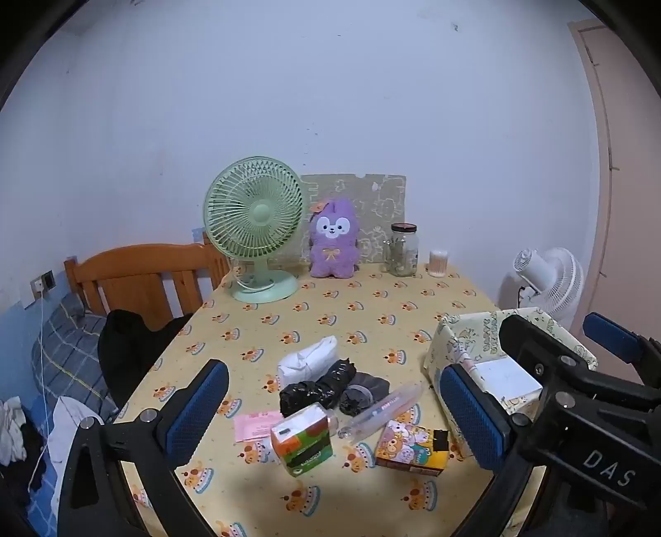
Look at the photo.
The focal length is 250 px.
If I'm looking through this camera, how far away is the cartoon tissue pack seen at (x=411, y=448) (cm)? 20.9
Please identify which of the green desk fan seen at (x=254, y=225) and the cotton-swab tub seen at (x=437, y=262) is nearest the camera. green desk fan
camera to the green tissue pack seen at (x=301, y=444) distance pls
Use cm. 19.3
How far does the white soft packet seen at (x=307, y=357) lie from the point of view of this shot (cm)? 29.0
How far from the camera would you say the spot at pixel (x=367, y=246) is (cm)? 77.7
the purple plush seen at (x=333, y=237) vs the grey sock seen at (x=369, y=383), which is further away purple plush
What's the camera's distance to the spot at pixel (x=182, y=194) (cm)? 67.7
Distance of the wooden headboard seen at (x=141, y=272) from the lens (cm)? 74.7
